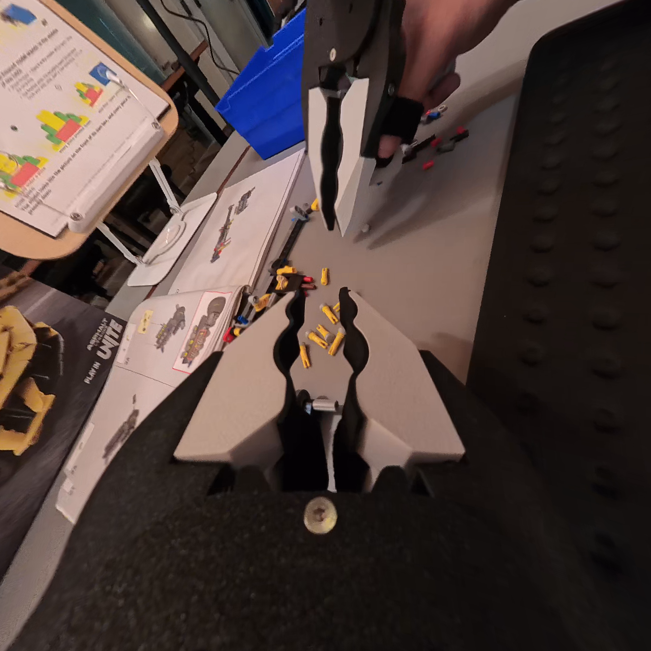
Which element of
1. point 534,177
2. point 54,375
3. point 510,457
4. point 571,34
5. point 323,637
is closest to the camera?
point 323,637

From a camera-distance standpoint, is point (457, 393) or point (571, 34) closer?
point (457, 393)

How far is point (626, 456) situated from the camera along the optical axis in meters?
0.097

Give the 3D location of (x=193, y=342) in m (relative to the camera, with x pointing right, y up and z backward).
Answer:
(-0.148, -0.019, -0.306)

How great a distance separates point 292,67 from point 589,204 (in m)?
0.393

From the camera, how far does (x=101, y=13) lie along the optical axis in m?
2.979

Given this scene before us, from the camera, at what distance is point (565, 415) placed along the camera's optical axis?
110 millimetres

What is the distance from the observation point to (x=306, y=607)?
0.131ft

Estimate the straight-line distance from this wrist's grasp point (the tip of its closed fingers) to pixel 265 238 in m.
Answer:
0.230

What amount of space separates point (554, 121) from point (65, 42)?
61.9cm

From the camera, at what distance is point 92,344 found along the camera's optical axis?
37.9 centimetres

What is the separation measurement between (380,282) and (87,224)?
0.420 meters

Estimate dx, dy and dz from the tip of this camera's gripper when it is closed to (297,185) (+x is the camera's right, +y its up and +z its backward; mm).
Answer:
(-39, 182, -230)

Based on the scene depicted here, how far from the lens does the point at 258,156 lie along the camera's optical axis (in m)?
0.534

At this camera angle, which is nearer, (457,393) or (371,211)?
(457,393)

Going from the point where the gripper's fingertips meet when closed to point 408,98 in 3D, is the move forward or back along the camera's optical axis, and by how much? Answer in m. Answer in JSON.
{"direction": "forward", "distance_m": 0.035}

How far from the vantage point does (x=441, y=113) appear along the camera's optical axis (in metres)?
0.288

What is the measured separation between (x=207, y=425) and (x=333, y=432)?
0.123 metres

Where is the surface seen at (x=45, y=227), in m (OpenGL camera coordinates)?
(-0.366, 0.128, -0.357)

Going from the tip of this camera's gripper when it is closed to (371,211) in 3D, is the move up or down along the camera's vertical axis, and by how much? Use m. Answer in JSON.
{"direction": "up", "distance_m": 0.099}

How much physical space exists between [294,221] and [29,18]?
470mm

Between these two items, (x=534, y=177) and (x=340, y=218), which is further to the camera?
(x=340, y=218)

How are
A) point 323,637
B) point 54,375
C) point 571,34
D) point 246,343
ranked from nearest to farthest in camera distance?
point 323,637, point 246,343, point 571,34, point 54,375

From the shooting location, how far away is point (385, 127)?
185 millimetres

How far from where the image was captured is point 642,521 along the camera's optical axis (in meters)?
0.088

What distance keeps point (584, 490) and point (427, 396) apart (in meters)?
0.076

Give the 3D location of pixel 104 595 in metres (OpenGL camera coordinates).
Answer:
(-0.033, -0.040, -0.041)
